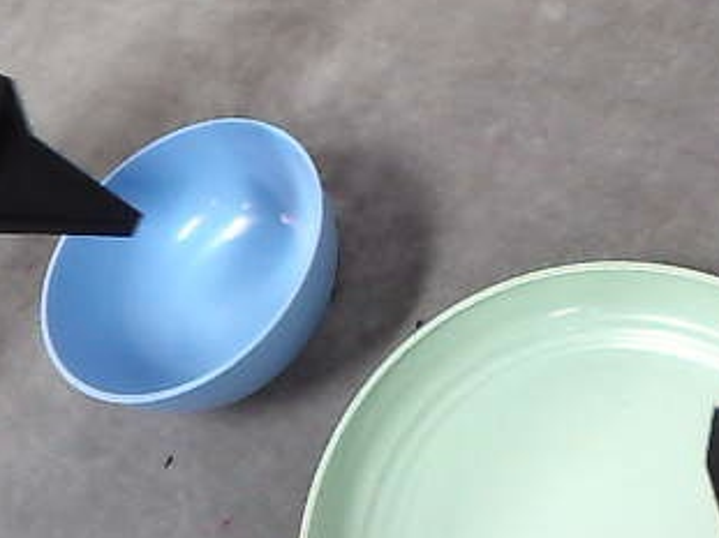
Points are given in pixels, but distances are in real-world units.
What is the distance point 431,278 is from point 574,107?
0.10 metres

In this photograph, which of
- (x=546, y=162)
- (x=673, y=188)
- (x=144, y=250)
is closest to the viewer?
(x=673, y=188)

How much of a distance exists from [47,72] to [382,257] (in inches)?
11.53

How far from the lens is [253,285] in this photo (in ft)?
1.49

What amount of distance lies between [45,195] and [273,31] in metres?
0.19

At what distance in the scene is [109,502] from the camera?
17.56 inches

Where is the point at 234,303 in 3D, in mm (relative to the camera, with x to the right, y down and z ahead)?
(-54, 15, 454)

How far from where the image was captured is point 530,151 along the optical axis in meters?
0.44

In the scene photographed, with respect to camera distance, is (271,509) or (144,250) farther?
(144,250)

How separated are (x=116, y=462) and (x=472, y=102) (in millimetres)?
224

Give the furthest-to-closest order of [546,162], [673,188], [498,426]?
[546,162]
[673,188]
[498,426]

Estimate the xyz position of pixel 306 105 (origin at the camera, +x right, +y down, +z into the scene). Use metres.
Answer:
(-0.027, -0.082, 0.517)

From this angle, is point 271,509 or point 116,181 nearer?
point 271,509

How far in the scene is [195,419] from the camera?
0.45 m

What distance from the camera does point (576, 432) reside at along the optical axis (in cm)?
36.9

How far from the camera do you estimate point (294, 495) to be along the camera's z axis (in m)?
0.41

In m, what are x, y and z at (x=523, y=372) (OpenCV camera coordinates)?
(0.059, 0.037, 0.382)

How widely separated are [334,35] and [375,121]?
7.0 cm

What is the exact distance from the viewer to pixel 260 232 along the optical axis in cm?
46.6

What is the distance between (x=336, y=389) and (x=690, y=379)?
13.8 cm

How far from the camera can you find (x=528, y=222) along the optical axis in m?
0.43

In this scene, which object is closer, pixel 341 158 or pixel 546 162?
pixel 546 162

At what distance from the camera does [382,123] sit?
19.20 inches
